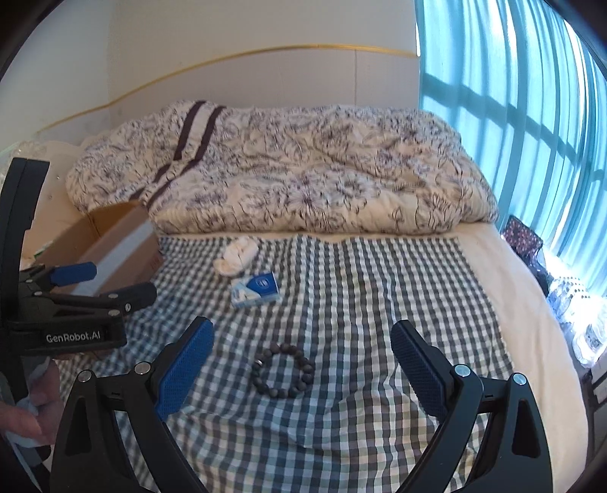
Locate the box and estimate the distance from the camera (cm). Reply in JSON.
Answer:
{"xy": [114, 243], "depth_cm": 28.7}

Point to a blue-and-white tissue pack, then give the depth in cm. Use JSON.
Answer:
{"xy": [255, 289], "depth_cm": 34.0}

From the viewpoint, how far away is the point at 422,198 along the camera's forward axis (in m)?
0.425

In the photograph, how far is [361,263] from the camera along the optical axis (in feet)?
1.281

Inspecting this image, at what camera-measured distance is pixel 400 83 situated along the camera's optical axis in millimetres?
838

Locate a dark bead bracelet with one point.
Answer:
(283, 370)

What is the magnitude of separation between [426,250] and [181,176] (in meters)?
0.708

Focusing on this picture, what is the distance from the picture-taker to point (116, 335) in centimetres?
9.8

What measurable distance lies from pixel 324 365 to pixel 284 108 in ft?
2.891

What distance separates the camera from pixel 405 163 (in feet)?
1.649

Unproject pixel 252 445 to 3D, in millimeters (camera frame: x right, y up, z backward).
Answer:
(-52, -196, -178)

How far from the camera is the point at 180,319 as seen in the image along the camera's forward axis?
322 mm

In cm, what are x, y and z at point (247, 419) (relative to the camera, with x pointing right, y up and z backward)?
(-5.8, -17.2, -19.6)

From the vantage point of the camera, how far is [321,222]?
467 mm

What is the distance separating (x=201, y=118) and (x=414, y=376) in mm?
996

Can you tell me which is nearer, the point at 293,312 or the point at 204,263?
the point at 293,312

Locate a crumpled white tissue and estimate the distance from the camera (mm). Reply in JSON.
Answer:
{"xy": [236, 256], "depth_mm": 394}

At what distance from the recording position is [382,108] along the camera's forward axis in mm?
696

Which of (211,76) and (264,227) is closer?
(264,227)

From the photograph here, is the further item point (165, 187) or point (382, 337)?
point (165, 187)

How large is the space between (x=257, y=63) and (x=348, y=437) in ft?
4.460
